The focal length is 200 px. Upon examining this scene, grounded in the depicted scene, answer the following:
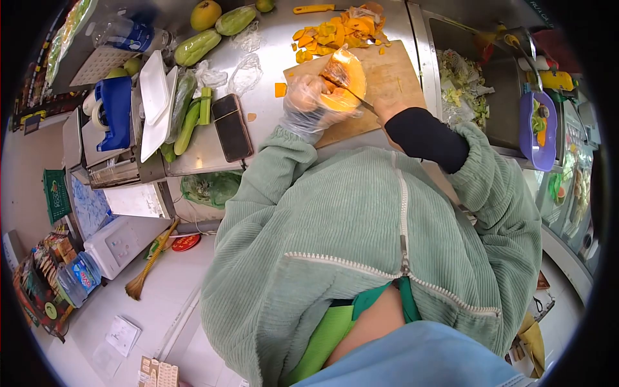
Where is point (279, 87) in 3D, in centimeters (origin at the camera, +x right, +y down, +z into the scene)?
(-5.6, -24.6, 40.5)

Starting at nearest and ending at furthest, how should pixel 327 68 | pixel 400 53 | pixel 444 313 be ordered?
pixel 444 313
pixel 327 68
pixel 400 53

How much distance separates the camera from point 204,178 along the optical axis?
124.0 cm

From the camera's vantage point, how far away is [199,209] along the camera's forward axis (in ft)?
5.192

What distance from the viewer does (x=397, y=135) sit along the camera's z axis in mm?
238

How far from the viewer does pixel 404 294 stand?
15.0cm

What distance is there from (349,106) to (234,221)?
0.276 meters

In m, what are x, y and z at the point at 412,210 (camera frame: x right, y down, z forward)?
(0.130, 0.019, 0.209)

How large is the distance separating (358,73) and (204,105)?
0.367 metres

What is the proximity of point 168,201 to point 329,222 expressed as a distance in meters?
0.580

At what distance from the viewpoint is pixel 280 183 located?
36.5cm

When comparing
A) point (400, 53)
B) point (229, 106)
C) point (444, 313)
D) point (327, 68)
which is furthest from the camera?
point (229, 106)

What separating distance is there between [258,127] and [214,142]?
0.129 metres

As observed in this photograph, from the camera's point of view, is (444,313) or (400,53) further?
(400,53)

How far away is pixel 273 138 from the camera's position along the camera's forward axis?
0.360 m

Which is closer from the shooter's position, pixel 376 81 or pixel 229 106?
pixel 376 81

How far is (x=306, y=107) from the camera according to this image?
0.995ft

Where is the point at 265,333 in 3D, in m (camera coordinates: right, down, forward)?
(-0.025, 0.088, 0.103)

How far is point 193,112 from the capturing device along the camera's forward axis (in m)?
0.417

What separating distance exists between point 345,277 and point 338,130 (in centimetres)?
35.0

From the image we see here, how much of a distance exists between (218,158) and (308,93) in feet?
1.001

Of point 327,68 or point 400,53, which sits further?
point 400,53

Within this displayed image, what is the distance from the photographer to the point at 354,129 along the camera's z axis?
1.374 feet
